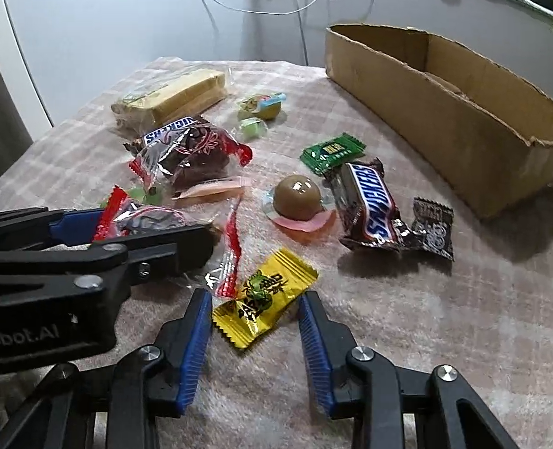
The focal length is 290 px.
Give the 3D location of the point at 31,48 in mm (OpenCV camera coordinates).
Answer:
(-314, -235, 225)

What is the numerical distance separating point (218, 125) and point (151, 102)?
0.065 metres

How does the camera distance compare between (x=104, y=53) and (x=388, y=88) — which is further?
(x=104, y=53)

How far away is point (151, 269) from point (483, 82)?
0.364 meters

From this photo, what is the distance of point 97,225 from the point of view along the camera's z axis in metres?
0.130

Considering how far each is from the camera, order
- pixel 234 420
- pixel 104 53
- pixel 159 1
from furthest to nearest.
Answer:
pixel 159 1 → pixel 104 53 → pixel 234 420

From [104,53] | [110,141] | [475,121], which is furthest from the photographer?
[104,53]

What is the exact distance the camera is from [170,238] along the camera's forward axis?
103 millimetres

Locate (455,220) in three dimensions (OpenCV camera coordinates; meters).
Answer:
(0.111, -0.002, 0.156)

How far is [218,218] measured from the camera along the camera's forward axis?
16.0 cm

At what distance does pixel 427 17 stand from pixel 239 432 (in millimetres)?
759

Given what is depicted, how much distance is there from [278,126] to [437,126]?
0.126 metres

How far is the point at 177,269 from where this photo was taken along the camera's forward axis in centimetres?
9.9

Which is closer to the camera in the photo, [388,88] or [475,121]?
[475,121]

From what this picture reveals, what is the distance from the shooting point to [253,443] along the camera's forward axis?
3.37 inches

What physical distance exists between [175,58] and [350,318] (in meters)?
0.463

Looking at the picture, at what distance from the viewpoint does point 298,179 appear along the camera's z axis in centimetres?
16.2

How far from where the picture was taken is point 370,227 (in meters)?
0.137

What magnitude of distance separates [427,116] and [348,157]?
64 mm

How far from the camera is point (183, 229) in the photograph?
0.107m

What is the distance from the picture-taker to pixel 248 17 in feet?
2.030

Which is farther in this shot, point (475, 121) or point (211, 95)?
point (211, 95)

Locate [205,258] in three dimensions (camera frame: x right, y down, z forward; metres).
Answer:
(-0.029, 0.014, 0.116)
